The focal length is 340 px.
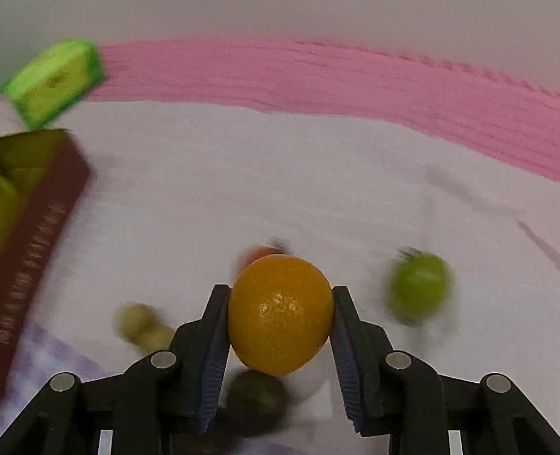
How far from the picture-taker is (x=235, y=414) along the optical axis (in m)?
0.143

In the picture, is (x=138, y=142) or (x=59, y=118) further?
(x=59, y=118)

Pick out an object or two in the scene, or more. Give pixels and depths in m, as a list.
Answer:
- orange (280, 314): 0.103 m

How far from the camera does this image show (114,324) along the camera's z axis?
0.197 meters

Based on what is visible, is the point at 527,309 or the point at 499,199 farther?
the point at 499,199

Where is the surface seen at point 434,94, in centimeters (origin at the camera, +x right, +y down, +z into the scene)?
(15.5, -13.1, 29.9)

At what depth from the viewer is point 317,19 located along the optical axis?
347mm

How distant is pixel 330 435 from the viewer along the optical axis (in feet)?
0.501

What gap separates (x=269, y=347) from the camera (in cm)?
10.3

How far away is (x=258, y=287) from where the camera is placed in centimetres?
10.8

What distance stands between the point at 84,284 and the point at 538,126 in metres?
0.429

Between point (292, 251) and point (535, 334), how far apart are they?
169 mm

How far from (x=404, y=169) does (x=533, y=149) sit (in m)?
0.145

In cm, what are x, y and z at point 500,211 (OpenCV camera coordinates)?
(15.8, -0.9, 20.9)

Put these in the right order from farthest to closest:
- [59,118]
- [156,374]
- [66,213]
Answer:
[59,118] > [66,213] > [156,374]

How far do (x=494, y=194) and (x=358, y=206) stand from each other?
0.107 m

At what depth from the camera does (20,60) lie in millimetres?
543

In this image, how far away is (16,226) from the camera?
190mm
